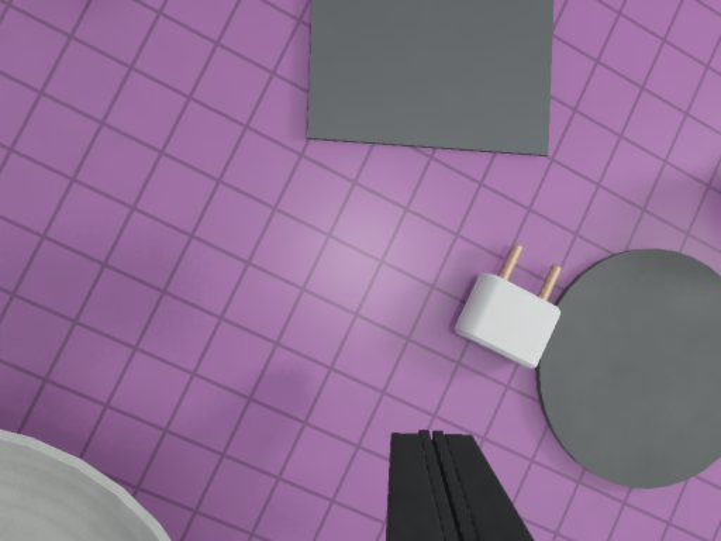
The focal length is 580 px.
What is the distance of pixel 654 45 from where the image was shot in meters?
0.26

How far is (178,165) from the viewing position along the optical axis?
0.736ft

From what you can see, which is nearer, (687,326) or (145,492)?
(145,492)

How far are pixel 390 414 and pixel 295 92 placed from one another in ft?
0.44

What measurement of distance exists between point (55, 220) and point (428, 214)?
0.472ft

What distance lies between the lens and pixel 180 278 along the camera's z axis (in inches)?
8.84

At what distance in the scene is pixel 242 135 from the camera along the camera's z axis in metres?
0.23

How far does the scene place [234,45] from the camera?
0.746ft

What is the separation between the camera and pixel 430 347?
240mm

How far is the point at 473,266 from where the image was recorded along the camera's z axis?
24.3 centimetres

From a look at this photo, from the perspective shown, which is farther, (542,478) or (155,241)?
(542,478)

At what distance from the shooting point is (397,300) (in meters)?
0.24

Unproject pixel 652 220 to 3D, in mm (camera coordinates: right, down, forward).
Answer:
(129, -22, 256)

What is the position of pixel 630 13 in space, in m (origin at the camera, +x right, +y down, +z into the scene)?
(0.118, -0.112, 0.254)

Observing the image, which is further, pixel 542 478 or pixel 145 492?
pixel 542 478

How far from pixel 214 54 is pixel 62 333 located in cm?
12.1

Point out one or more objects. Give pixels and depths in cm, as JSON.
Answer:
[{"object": "coaster", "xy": [637, 368], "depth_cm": 25.1}, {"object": "charger", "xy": [510, 314], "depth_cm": 23.0}, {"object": "tile", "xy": [433, 73], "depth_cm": 23.7}]

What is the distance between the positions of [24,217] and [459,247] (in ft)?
0.55
